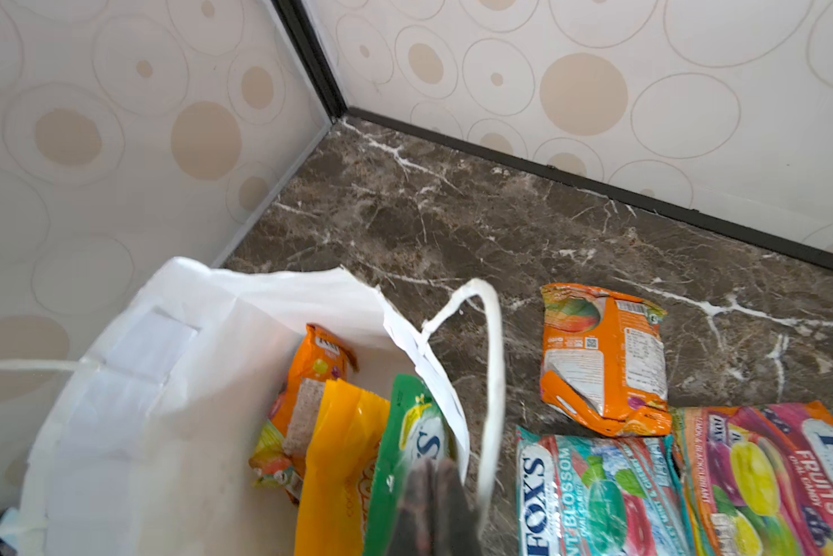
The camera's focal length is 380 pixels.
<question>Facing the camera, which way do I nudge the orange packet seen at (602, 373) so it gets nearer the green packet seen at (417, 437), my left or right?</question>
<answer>right</answer>
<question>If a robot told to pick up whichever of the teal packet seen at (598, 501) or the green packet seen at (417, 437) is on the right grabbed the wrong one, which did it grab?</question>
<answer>the green packet</answer>
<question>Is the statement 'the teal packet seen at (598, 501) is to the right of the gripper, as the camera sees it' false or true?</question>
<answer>true</answer>
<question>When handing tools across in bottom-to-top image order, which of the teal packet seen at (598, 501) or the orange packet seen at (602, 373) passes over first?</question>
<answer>the teal packet</answer>
